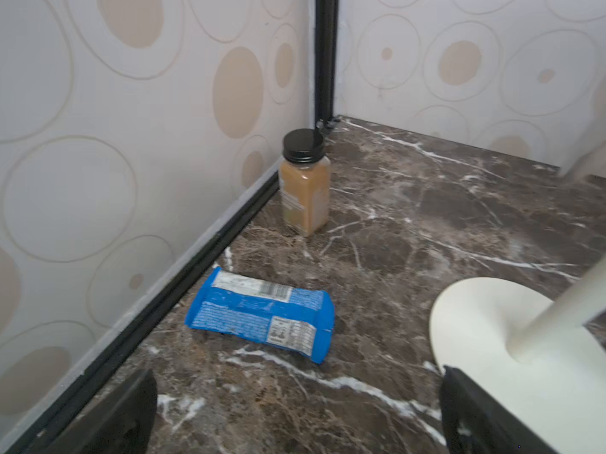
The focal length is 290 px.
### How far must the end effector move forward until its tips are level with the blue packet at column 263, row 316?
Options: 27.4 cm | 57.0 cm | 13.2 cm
13.2 cm

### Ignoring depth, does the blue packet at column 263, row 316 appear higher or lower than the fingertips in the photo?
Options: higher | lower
higher

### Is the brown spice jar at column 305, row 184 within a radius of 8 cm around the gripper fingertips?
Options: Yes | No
No

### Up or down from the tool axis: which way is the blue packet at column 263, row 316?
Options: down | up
down

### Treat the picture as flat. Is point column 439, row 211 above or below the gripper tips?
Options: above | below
above

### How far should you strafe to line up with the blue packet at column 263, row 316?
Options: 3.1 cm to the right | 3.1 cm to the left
3.1 cm to the left

